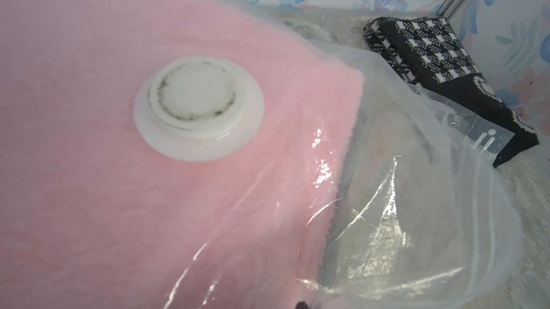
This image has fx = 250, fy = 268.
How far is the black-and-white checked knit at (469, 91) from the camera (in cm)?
44.3
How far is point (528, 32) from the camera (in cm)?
54.0
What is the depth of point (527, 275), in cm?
37.8
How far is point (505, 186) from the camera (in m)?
0.447
